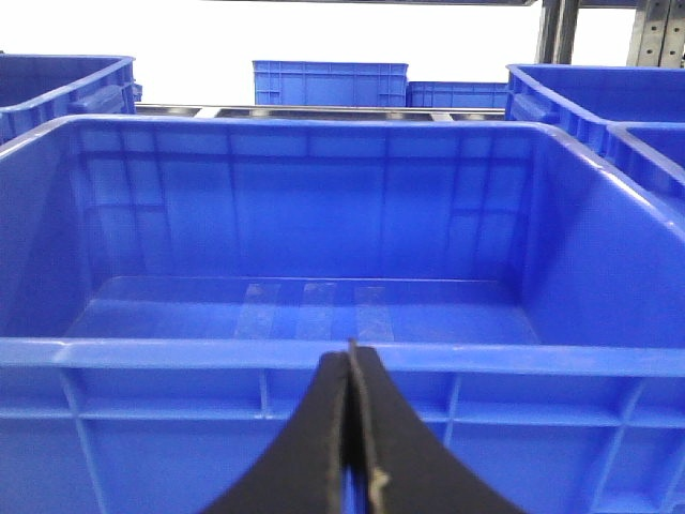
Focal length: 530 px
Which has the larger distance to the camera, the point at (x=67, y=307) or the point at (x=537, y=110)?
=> The point at (x=537, y=110).
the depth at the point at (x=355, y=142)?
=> 46.0 cm.
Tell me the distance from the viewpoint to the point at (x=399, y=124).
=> 45.8 cm.
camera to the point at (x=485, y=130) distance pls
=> 45.6 cm.
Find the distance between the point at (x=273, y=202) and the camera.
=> 48.5 cm.
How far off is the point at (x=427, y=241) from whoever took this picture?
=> 50.5 cm.
